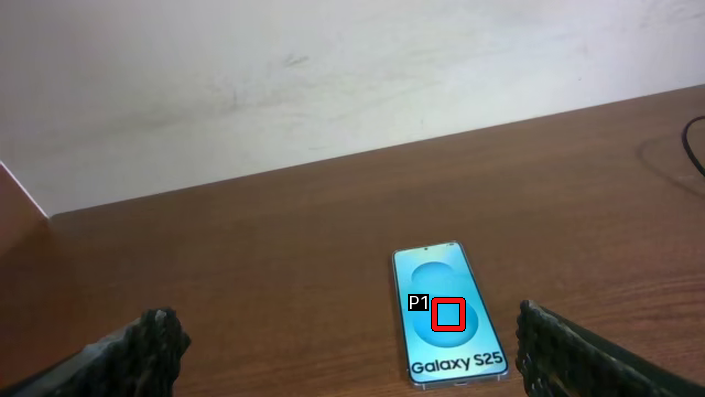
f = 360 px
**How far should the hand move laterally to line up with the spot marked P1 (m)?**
right: 0.078

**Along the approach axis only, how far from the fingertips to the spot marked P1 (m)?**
0.149

